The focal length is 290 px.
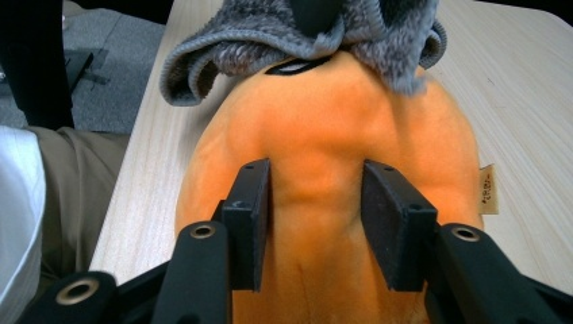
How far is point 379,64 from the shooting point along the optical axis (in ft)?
0.32

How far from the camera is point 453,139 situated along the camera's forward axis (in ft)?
0.33

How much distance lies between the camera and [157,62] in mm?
248

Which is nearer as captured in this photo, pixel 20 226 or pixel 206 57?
pixel 206 57

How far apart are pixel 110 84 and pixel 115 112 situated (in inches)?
6.62

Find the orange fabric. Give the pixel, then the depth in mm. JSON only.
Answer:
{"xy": [318, 135], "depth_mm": 96}

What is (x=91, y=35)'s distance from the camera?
132.6 cm

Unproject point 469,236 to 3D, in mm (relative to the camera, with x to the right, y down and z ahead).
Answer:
(42, 17, 66)

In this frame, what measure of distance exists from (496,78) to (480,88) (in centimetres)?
3.9

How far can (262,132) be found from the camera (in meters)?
0.10

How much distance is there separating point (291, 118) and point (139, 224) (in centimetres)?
11.3

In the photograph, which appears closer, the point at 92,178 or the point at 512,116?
the point at 92,178

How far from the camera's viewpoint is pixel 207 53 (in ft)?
0.50

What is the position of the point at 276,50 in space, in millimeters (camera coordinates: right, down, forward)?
(-4, -50, 131)

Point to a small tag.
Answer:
(484, 189)

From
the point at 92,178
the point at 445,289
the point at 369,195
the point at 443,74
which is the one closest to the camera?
the point at 445,289

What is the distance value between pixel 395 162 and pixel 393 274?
39mm

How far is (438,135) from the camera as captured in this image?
0.10 meters

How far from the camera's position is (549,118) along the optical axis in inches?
11.58
